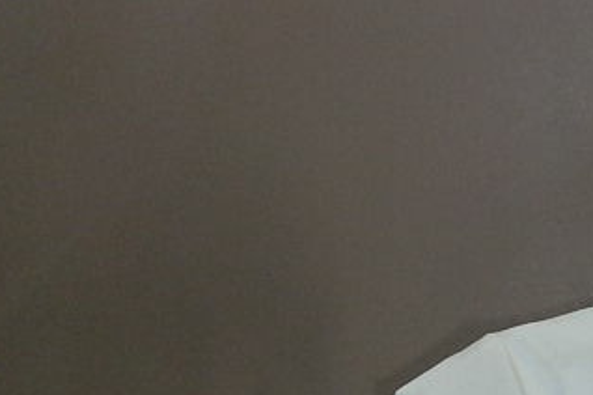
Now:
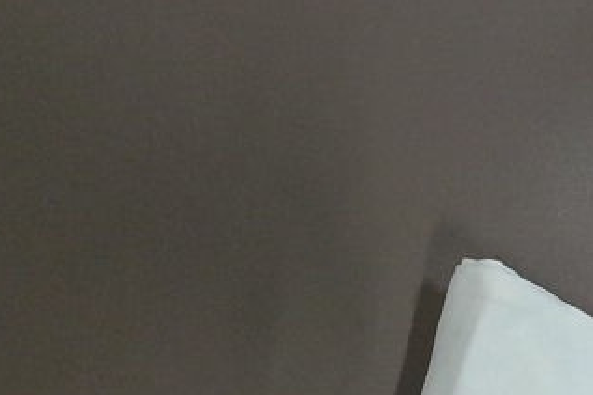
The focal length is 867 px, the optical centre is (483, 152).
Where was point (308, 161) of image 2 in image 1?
[461, 251]
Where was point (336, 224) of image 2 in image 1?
[492, 304]
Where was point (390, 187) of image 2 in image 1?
[531, 269]
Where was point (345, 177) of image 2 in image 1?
[493, 263]
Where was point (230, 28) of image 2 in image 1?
[382, 144]
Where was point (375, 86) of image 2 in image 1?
[506, 184]
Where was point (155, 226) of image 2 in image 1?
[345, 316]
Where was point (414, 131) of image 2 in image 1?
[543, 219]
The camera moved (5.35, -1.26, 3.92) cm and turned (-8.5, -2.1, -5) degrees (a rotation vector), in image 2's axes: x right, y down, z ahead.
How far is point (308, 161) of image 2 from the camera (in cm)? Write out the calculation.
Match in image 1: (461, 251)
Lens distortion: small
Corrected for the turn = (461, 251) rotated by (8.5, 2.1, 5) degrees = (490, 121)
Shift in x = 490 - 308 = 182 px
Pixels from centre = 490 - 483 = 7 px
Depth = (focal length * move right - pixels from centre * move ahead) / shift = (867 * 5.35 - 7 * 3.92) / 182 = (4638.45 - 27.44) / 182 = 4611.01 / 182 = 25.3 cm
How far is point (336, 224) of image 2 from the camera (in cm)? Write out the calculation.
Match in image 1: (492, 304)
Lens distortion: small
Corrected for the turn = (492, 304) rotated by (8.5, 2.1, 5) degrees = (516, 176)
Shift in x = 516 - 336 = 180 px
Pixels from centre = 516 - 483 = 33 px
Depth = (focal length * move right - pixels from centre * move ahead) / shift = (867 * 5.35 - 33 * 3.92) / 180 = (4638.45 - 129.36) / 180 = 4509.09 / 180 = 25.1 cm
